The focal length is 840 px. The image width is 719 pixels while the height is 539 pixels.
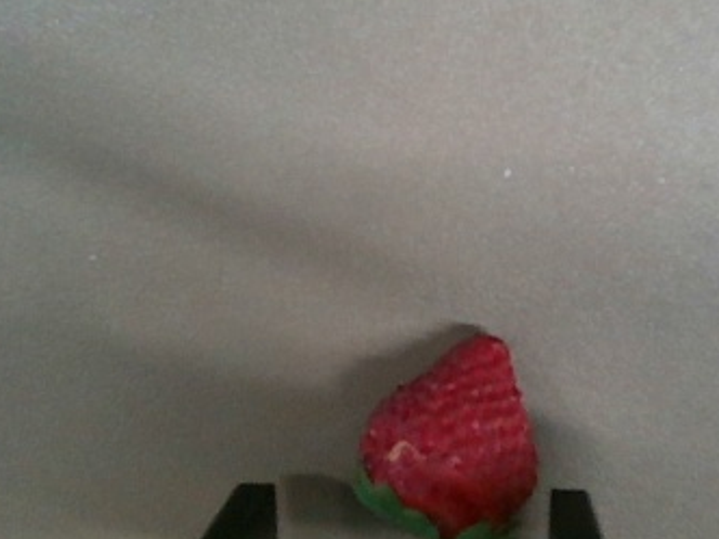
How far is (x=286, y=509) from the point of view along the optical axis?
0.546 ft

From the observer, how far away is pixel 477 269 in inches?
5.97

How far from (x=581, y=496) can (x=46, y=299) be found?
104 millimetres

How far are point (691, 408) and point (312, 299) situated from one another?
0.075 metres

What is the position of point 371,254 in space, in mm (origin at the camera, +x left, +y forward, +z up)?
(-3, 153, 3)

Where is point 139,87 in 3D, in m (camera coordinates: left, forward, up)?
(0.037, 0.149, 0.032)

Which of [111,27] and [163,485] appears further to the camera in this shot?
[163,485]

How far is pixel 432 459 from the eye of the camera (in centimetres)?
14.5

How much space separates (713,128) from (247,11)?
0.084m

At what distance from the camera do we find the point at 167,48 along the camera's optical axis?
0.147 m

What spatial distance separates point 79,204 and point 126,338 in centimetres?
2.6

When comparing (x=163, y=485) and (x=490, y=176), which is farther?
(x=163, y=485)

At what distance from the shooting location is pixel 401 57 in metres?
0.144

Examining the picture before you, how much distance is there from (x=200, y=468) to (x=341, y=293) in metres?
0.044

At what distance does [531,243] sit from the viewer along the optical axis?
15.0 centimetres

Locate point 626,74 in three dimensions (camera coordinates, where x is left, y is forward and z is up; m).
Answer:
(-0.047, 0.141, 0.034)

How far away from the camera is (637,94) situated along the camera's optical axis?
0.141m

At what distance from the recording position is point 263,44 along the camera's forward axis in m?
0.146

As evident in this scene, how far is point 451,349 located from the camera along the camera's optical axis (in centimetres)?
15.5
